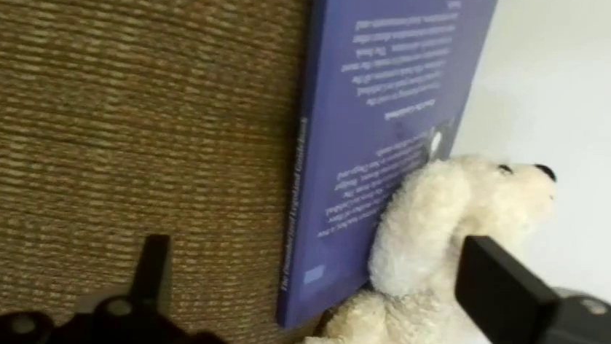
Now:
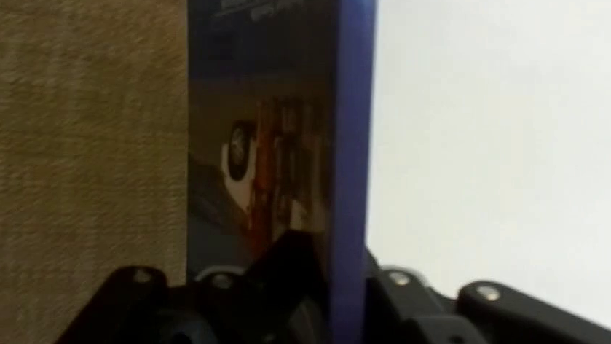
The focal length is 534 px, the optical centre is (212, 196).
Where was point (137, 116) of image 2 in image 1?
[200, 102]
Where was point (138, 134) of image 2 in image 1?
[200, 127]
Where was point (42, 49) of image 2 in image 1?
[81, 6]
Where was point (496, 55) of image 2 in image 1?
out of view
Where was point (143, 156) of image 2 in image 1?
[204, 157]
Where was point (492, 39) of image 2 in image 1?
out of view
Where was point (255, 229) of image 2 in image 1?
moved
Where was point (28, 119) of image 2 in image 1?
[56, 97]
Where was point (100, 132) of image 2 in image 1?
[149, 121]
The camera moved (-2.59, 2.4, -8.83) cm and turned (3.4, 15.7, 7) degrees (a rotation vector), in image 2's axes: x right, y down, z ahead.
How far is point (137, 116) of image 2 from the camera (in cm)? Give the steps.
Same point in image 1: (200, 102)
Lens distortion: small
With the camera's turn undone = (200, 102) rotated by (-3.4, -15.7, -7) degrees = (40, 142)
Shift in x = 40 − 137 = -97 px
Pixels from centre = 40 − 212 = -172 px
Depth = (focal length × move right − pixels from centre × move ahead) / shift = (534 × (-2.59) − (-172) × (-8.83)) / (-97) = (-1383.06 − 1518.76) / (-97) = -2901.82 / (-97) = 29.9 cm
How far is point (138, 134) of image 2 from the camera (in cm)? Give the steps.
Same point in image 1: (200, 127)
Lens distortion: small
With the camera's turn undone = (200, 127) rotated by (-3.4, -15.7, -7) degrees = (43, 168)
Shift in x = 43 − 138 = -95 px
Pixels from centre = 43 − 212 = -169 px
Depth = (focal length × move right − pixels from centre × move ahead) / shift = (534 × (-2.59) − (-169) × (-8.83)) / (-95) = (-1383.06 − 1492.27) / (-95) = -2875.33 / (-95) = 30.3 cm
